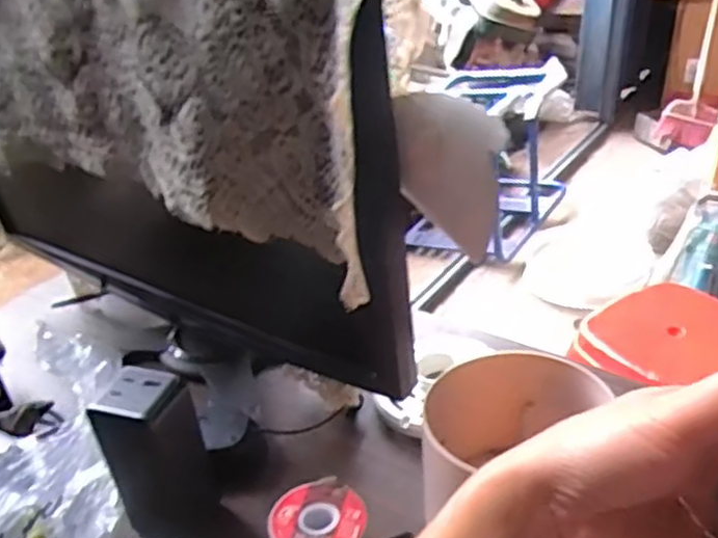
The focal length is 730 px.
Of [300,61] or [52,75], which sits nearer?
[300,61]

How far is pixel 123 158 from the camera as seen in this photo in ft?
1.692

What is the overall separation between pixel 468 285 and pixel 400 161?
152.2cm

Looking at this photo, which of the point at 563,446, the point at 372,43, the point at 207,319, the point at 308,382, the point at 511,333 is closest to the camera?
the point at 563,446

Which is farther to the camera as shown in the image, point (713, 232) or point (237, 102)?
point (713, 232)

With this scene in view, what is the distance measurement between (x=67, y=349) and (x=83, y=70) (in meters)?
0.181

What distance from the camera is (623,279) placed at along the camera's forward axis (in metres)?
1.972

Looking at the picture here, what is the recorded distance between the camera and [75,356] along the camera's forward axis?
493 millimetres

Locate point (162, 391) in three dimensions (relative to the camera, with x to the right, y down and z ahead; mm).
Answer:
(-128, 80, 470)

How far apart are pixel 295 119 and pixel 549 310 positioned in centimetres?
163.8

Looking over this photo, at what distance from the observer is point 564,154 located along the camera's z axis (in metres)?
2.483

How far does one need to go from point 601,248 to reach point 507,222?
29.6 centimetres

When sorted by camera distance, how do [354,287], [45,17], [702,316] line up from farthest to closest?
[702,316] > [45,17] > [354,287]

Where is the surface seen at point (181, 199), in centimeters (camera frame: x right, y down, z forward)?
(-11.5, -4.3, 48.3)

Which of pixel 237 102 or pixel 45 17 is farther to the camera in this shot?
pixel 45 17

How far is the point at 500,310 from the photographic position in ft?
6.151

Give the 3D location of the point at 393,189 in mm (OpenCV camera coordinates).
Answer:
(20, -44, 433)

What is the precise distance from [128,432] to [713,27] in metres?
2.594

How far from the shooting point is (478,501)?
29.8 cm

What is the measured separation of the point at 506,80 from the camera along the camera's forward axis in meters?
2.255

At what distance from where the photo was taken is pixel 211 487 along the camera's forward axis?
54.0 cm

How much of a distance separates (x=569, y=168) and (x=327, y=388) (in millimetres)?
2069

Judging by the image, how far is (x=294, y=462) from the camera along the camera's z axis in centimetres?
59.9
